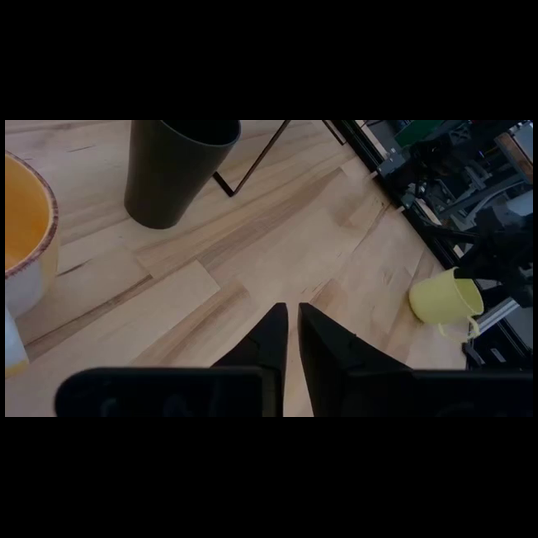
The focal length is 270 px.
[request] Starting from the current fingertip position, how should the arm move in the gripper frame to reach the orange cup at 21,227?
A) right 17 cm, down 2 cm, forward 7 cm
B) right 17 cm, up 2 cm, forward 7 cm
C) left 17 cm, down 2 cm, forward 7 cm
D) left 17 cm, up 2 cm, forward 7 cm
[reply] D
